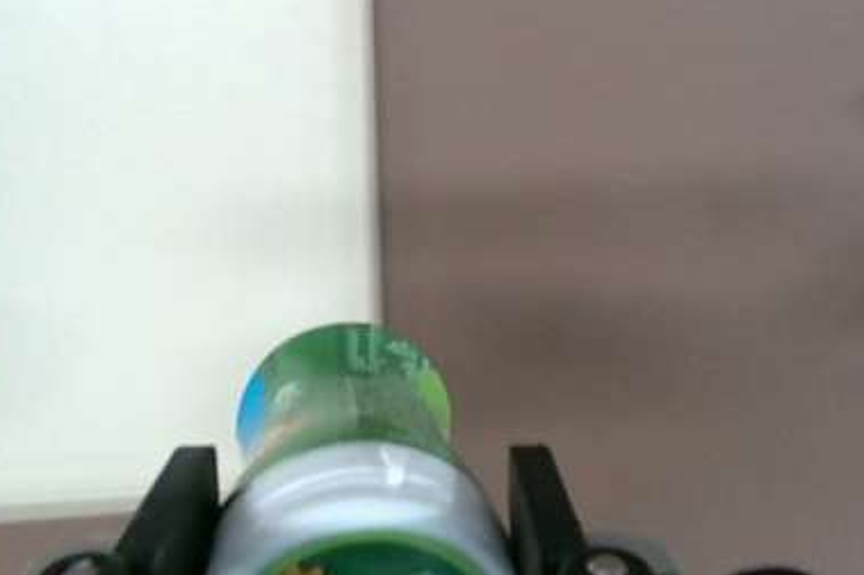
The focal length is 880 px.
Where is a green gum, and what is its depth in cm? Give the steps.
Pixel: (347, 562)
Endpoints: (222, 521), (498, 521)
Apparent span = 498 - 222 = 276 px
Actual span ≈ 4.4 cm
Depth = focal length × actual span / apparent span = 880 × 4.4 / 276 = 14.0 cm
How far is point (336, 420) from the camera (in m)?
0.16
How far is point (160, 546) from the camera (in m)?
0.12
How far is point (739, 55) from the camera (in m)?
0.43
